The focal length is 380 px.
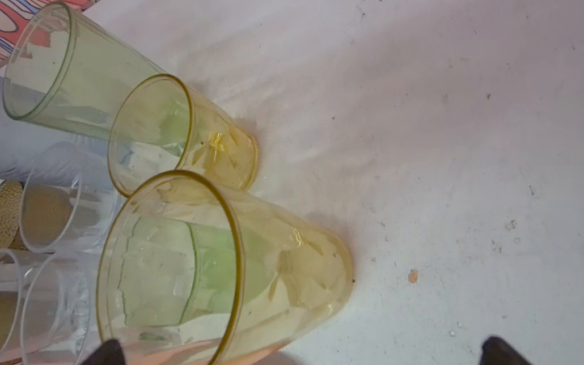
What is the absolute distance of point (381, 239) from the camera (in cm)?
25.8

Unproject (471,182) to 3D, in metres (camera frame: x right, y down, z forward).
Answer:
(0.111, -0.001, 0.235)

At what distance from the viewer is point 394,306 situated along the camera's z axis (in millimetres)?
248

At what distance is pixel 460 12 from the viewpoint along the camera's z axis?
0.25m

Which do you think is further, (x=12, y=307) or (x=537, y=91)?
(x=12, y=307)

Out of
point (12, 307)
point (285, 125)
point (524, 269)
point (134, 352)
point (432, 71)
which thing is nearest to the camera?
point (134, 352)

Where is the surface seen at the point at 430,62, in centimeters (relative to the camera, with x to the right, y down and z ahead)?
(9.7, -8.0, 26.0)

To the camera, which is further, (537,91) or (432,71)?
(432,71)

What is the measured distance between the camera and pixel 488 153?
9.16 inches

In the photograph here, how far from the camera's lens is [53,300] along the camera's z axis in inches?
12.20

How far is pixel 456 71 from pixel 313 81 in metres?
0.11

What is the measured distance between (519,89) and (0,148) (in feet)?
1.25

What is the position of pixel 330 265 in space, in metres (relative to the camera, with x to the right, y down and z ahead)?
(0.023, 0.044, 0.227)

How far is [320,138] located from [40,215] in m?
0.25

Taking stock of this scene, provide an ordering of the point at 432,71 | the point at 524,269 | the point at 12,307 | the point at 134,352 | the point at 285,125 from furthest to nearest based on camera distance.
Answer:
the point at 12,307 > the point at 285,125 > the point at 432,71 > the point at 524,269 > the point at 134,352

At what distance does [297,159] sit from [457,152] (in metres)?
0.12

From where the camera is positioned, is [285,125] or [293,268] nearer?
[293,268]

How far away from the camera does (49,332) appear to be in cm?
30.6

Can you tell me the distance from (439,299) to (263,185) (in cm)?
15.2

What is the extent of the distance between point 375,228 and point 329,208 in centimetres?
3.7

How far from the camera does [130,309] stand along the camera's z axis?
0.19 meters

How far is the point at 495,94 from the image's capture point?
23.5 cm

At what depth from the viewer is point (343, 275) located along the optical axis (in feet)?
0.81
